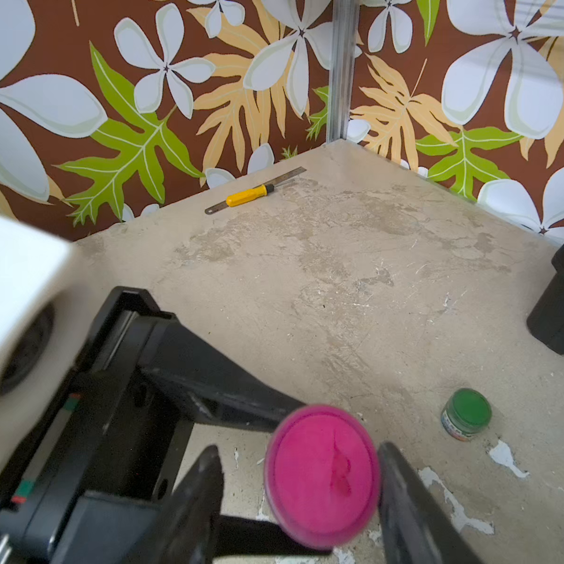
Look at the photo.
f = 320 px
| breadth of the lid @ [323, 475] | 0.033 m |
| the lid @ [323, 475] observed depth | 0.087 m |
